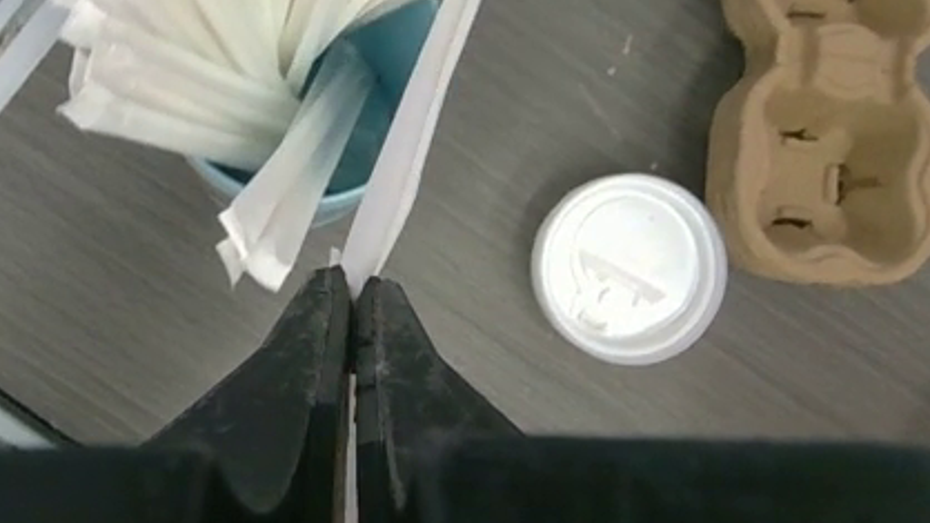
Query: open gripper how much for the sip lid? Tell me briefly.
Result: Side to side, the width of the sip lid is about 95 mm.
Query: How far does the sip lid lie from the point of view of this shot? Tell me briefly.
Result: Relative to the camera, the sip lid sits at a depth of 478 mm.
